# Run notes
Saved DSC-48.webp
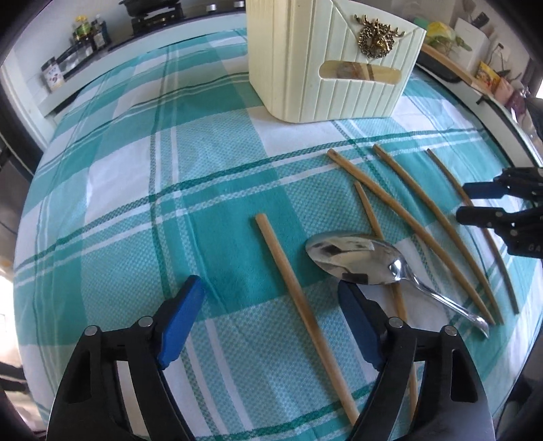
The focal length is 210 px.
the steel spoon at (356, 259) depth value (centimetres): 11.3
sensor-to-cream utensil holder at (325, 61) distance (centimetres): 12.2
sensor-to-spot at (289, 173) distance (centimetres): 15.1
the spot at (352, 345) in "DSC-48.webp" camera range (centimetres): 10.0
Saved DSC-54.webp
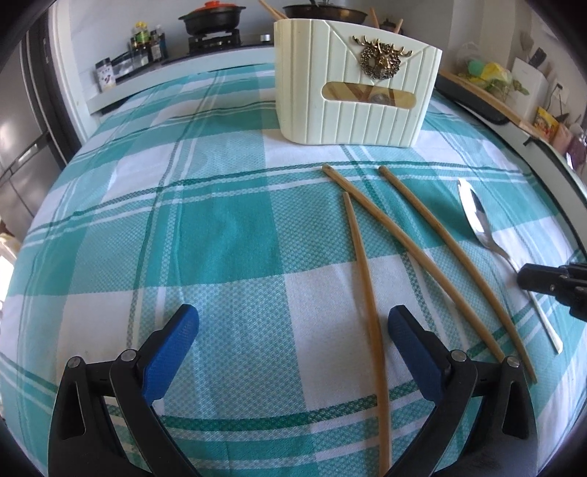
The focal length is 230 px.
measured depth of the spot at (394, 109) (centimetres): 17.6
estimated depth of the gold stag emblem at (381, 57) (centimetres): 12.9
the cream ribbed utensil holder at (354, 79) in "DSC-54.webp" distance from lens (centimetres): 15.0
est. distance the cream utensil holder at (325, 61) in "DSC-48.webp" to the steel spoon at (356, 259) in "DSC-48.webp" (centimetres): 14.7
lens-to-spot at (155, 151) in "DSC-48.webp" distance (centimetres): 16.3
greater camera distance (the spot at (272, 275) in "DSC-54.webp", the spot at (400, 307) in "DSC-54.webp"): spot at (272, 275) in "DSC-54.webp"
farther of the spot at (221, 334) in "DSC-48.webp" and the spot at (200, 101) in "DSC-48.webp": spot at (200, 101) in "DSC-48.webp"
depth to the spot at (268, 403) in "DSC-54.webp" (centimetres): 8.5
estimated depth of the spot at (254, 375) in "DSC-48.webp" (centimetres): 9.3
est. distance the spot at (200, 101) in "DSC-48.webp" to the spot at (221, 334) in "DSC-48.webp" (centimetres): 22.7
